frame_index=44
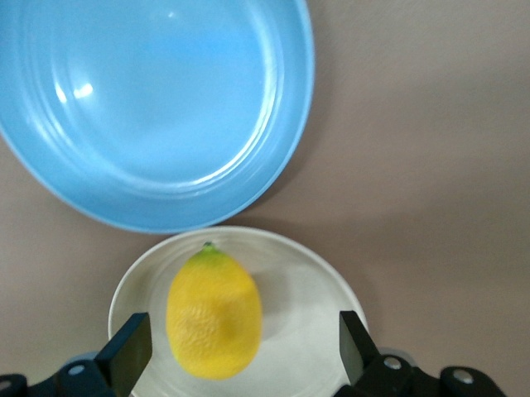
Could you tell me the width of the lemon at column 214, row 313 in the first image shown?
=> Roughly 0.064 m
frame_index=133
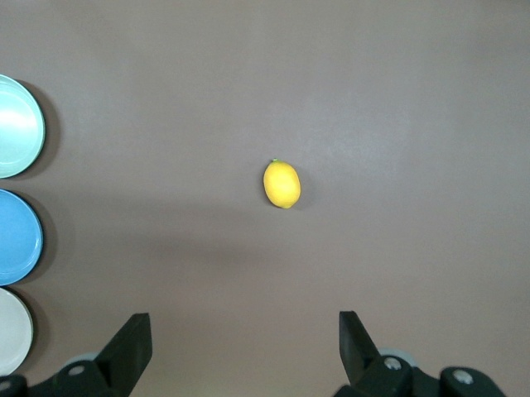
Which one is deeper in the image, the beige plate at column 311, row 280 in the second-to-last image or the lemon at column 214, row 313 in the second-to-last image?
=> The beige plate
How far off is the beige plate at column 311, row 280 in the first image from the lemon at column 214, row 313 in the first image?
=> Roughly 0.074 m
